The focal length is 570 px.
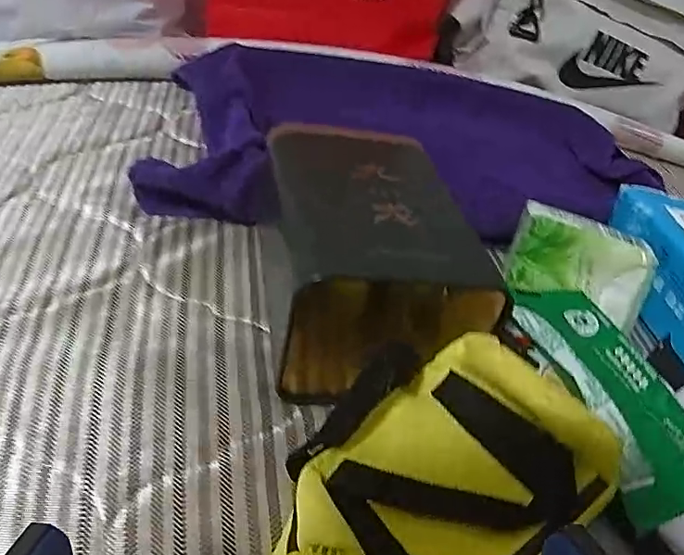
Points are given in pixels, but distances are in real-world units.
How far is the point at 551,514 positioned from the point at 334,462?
0.221 feet

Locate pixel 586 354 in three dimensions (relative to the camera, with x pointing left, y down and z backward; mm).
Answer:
(-96, 27, -207)

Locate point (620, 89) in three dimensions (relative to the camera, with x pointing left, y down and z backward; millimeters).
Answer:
(-308, -219, -558)

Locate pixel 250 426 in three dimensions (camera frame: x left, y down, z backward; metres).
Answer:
(0.033, 0.054, -0.201)

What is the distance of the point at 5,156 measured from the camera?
32.2 centimetres

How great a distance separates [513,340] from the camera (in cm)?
20.7

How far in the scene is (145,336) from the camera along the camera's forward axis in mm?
228

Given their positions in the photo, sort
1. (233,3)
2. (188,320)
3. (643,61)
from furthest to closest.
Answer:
1. (643,61)
2. (233,3)
3. (188,320)

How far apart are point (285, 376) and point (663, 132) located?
0.59 m

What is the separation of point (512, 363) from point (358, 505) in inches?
2.46

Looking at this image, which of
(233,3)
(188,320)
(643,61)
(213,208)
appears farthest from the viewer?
(643,61)

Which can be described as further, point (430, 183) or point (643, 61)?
point (643, 61)

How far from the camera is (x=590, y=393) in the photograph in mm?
186

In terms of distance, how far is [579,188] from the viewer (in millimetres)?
438

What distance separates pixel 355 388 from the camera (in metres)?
0.16

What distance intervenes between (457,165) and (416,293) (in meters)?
0.24

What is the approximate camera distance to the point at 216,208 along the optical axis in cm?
29.3

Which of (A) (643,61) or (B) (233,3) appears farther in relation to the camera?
(A) (643,61)

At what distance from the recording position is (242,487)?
0.595ft

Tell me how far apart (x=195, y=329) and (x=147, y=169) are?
0.316 ft

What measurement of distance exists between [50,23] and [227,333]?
0.34 meters

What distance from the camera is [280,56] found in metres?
0.44

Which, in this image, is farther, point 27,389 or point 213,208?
point 213,208
